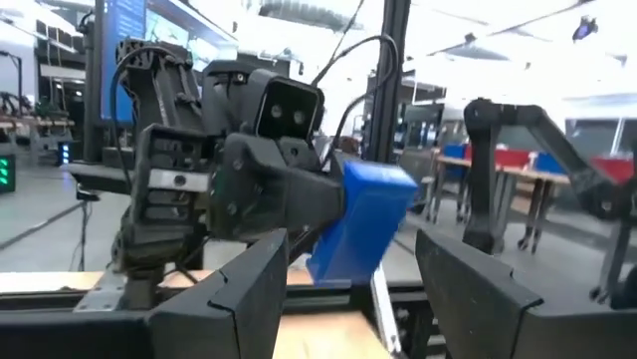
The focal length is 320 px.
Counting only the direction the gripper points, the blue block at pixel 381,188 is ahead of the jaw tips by 3.4 cm.
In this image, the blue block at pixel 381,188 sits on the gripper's right.
